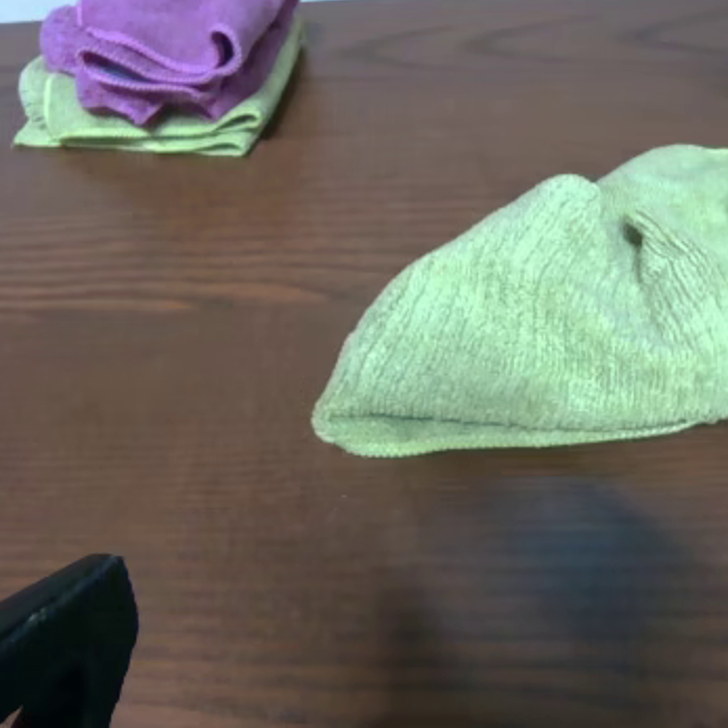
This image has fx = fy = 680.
Fingertips to the green cloth seen at (674, 296): how far?
Approximately 19.6 centimeters.
